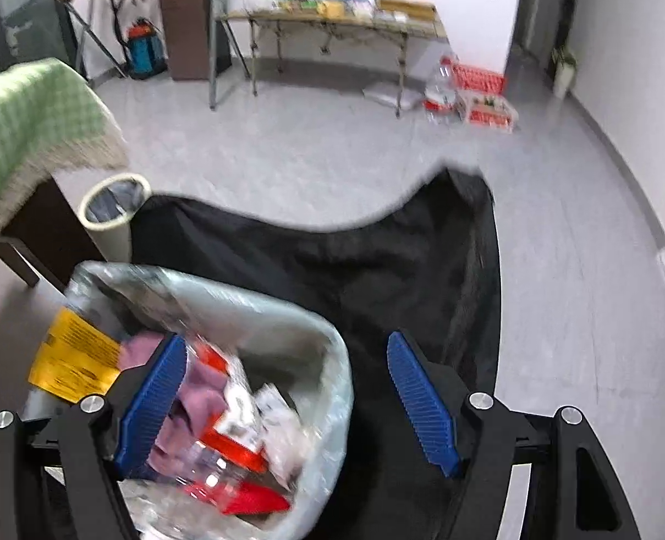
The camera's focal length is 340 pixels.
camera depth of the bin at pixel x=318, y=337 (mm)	258
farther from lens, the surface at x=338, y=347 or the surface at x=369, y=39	surface at x=369, y=39
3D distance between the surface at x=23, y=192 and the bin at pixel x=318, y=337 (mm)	311
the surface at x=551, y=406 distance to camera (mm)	740
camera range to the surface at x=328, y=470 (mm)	207
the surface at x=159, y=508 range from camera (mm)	190
